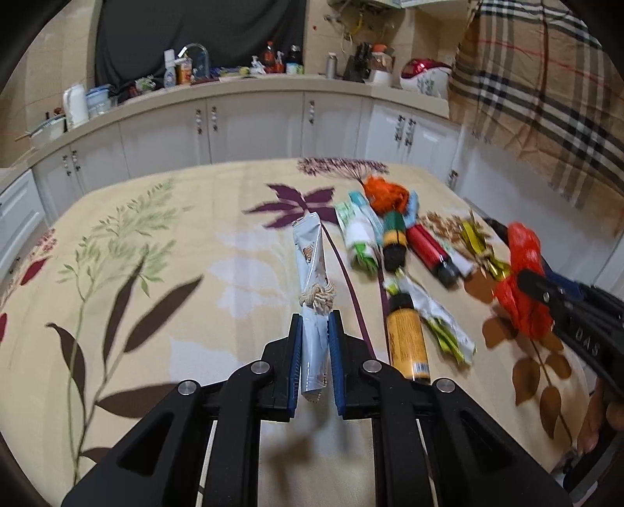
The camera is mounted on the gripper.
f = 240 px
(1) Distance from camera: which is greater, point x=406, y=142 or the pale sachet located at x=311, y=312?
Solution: point x=406, y=142
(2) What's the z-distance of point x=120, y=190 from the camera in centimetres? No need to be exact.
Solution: 33 centimeters
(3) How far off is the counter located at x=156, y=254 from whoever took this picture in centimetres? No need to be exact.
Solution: 20 centimeters
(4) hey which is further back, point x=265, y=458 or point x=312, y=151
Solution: point x=312, y=151
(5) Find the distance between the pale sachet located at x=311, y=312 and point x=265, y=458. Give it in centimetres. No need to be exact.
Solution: 9 centimeters
